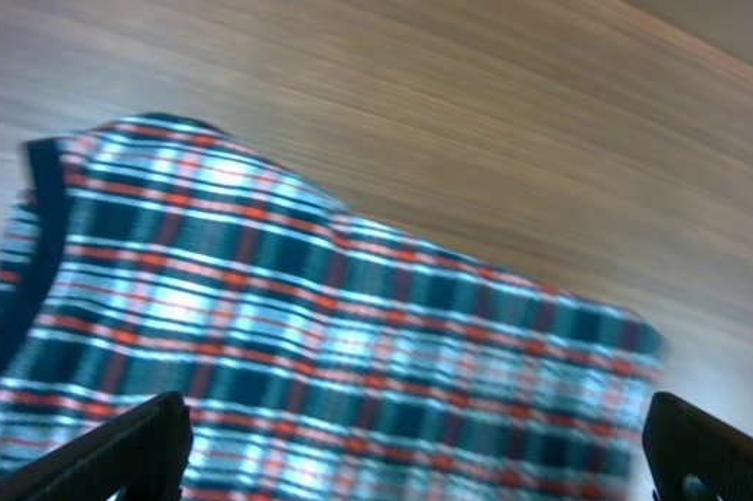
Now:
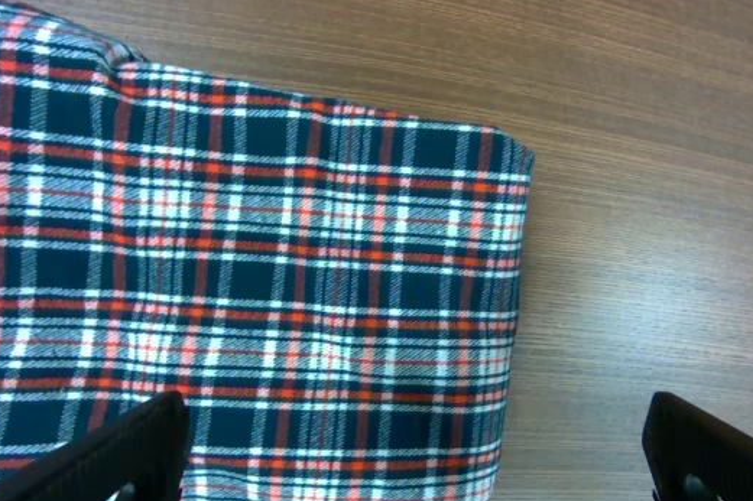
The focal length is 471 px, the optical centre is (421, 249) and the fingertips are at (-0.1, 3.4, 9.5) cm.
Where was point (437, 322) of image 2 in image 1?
[566, 480]
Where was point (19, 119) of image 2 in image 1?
[253, 257]
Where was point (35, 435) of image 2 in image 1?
out of view
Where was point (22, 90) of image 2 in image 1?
[260, 233]
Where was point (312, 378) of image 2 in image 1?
out of view
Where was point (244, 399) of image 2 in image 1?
out of view
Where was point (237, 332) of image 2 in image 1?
[388, 468]
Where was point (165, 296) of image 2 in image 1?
[328, 424]
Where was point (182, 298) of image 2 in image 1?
[344, 427]
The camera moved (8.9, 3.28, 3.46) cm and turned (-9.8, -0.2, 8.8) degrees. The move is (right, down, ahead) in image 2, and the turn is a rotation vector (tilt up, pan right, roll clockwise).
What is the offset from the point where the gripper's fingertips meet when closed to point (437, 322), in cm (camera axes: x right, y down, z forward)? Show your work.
Same point in image 1: (566, 480)
Lens distortion: small
Corrected for the turn = (566, 480) rotated by (9.8, 0.2, -8.8) degrees = (585, 365)
Shift in x = 585 - 437 = 148 px
Pixels from centre = 585 - 421 = 164 px
Depth = (focal length * move right - pixels from centre * move ahead) / shift = (471 * 8.9 - 164 * 3.46) / 148 = (4191.9 - 567.44) / 148 = 3624.46 / 148 = 24.5 cm
Right of the camera = (x - centre x) * depth / focal length = (437 - 421) * 24.5 / 471 = 0.8 cm
Down from the camera = (y - centre y) * depth / focal length = (322 - 249) * 24.5 / 471 = 3.8 cm
From the fingertips = (right, down, depth) - fingertips = (0.8, 3.8, 24.5) - (-0.1, 3.4, 9.5) = (0.9, 0.4, 15.0) cm
Would closing now pinch that exact spot? no
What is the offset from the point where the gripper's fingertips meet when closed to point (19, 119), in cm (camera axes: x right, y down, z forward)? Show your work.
Same point in image 1: (253, 257)
Lens distortion: small
Corrected for the turn = (253, 257) rotated by (9.8, 0.2, -8.8) degrees = (251, 202)
Shift in x = 251 - 19 = 232 px
Pixels from centre = 251 - 421 = -170 px
Depth = (focal length * move right - pixels from centre * move ahead) / shift = (471 * 8.9 - (-170) * 3.46) / 232 = (4191.9 - (-588.2)) / 232 = 4780.1 / 232 = 20.6 cm
Right of the camera ≈ -17.8 cm
Down from the camera ≈ -5.8 cm
From the fingertips = (right, down, depth) - fingertips = (-17.8, -5.8, 20.6) - (-0.1, 3.4, 9.5) = (-17.7, -9.2, 11.1) cm
Would closing now pinch that exact spot? no
